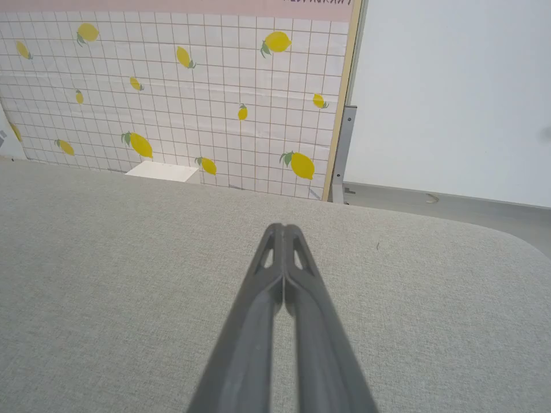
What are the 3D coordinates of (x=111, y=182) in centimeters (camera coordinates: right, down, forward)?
(-27.7, -4.1, 47.5)

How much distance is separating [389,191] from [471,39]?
57.4 cm

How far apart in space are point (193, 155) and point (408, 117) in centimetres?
76.7

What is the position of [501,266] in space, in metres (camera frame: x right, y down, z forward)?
(0.294, 0.078, 0.363)

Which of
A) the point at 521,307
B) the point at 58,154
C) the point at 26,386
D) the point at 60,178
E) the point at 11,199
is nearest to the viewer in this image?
the point at 26,386

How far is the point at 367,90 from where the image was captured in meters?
0.960

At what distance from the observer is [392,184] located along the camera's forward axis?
3.664 ft

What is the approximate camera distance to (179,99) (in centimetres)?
90.9

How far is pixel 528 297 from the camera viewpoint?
32.1cm

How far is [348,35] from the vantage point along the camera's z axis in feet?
2.418

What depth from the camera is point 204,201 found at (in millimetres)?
432

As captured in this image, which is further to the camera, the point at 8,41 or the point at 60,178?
the point at 8,41

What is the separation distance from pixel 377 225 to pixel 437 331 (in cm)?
17.4

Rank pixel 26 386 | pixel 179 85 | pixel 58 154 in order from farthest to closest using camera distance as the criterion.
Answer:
pixel 58 154, pixel 179 85, pixel 26 386

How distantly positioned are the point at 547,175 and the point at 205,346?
1.297 metres

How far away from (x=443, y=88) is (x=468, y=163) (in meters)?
0.296

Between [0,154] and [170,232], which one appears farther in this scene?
[0,154]

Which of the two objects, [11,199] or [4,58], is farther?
[4,58]

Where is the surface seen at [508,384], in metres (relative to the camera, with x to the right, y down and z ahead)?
(0.199, 0.152, 0.234)

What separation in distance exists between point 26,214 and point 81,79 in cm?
77.8

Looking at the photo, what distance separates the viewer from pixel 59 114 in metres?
1.023

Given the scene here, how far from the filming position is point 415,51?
0.875m

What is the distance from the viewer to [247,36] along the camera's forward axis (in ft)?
2.560
